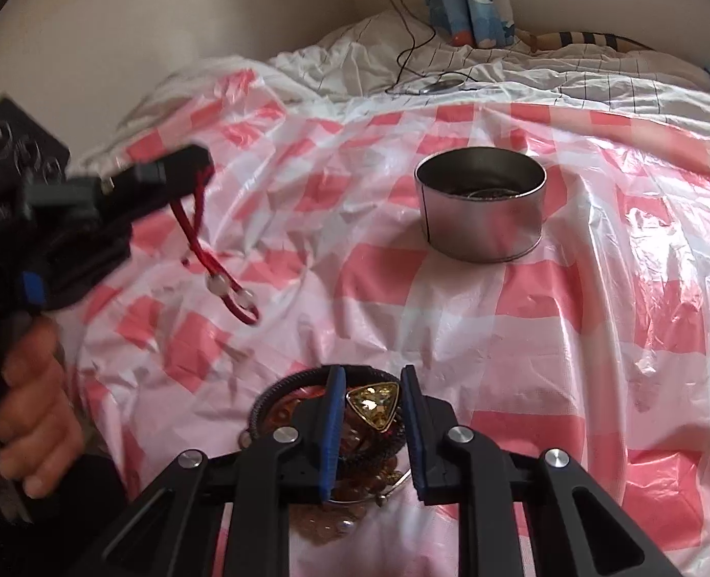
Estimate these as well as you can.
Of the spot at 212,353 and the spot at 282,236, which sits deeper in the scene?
The spot at 282,236 is the farther one.

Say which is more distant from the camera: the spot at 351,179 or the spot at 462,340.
That would be the spot at 351,179.

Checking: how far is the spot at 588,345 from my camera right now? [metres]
It's about 0.126m away.

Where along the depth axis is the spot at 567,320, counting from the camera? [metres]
About 0.142m.

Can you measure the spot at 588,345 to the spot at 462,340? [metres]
Close to 0.070m.

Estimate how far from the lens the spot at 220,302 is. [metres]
About 0.243m.

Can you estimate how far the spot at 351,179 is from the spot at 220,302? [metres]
Around 0.185m, point to point.

